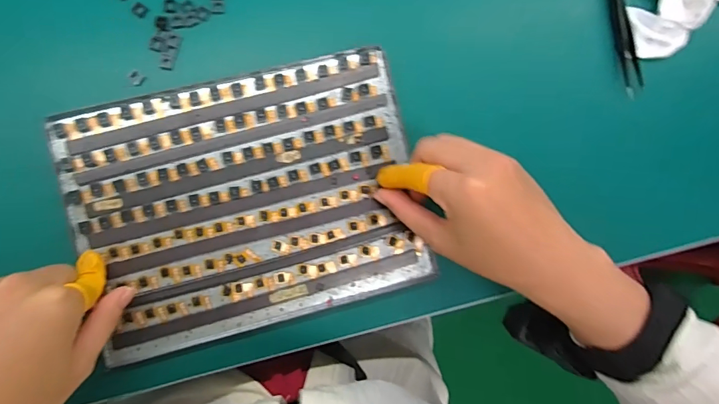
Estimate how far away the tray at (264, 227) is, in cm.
32.7
